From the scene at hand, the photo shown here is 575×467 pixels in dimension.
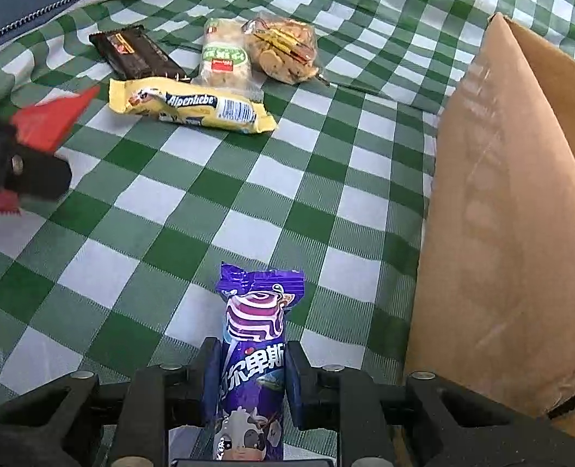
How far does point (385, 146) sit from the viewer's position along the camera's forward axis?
33.3 centimetres

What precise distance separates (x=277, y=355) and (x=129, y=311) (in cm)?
8.8

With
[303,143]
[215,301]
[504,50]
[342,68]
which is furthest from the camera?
[342,68]

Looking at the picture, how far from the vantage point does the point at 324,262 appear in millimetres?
232

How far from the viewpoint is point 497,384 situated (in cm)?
11.3

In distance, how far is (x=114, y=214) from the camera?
21.5 cm

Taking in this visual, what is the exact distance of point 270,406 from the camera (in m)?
0.117

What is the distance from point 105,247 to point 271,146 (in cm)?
14.4

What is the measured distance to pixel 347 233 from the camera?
0.251m

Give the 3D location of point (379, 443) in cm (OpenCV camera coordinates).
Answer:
(1.7, 3.7, 6.4)

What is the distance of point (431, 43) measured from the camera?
499 millimetres

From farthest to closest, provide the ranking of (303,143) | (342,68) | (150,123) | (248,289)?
1. (342,68)
2. (303,143)
3. (150,123)
4. (248,289)

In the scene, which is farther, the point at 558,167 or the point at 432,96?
the point at 432,96

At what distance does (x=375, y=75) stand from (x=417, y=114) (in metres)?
0.065

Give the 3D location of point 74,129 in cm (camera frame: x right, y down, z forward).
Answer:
(-14.8, -7.5, 25.3)

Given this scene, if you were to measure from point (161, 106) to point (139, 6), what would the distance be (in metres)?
0.252

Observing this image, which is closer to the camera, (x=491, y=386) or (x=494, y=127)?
(x=491, y=386)

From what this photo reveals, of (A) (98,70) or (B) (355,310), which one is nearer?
(B) (355,310)

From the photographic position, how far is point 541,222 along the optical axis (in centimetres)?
12.2

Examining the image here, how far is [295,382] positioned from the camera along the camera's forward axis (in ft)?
0.345

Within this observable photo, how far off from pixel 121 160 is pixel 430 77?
0.366 m

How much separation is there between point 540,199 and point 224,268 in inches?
5.01

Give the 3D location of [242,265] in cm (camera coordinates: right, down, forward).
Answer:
(-2.4, 1.7, 21.6)
